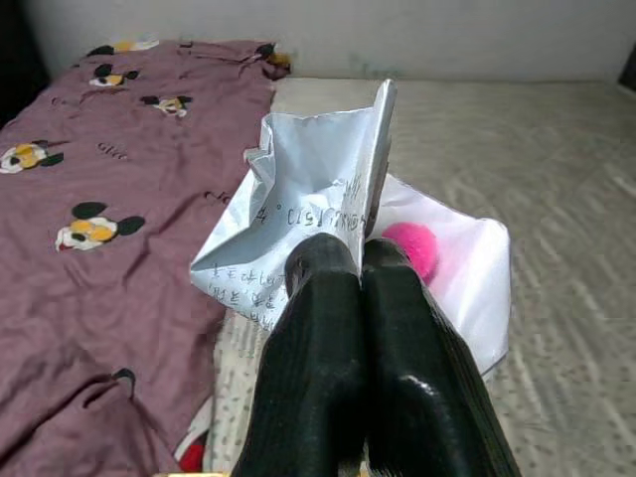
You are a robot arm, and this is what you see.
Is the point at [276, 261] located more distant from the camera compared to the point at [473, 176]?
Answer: no
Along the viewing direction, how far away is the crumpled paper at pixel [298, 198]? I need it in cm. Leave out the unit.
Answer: 13.5
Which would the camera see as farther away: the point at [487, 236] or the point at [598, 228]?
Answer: point at [598, 228]
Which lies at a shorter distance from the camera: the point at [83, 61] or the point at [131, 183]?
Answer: point at [131, 183]
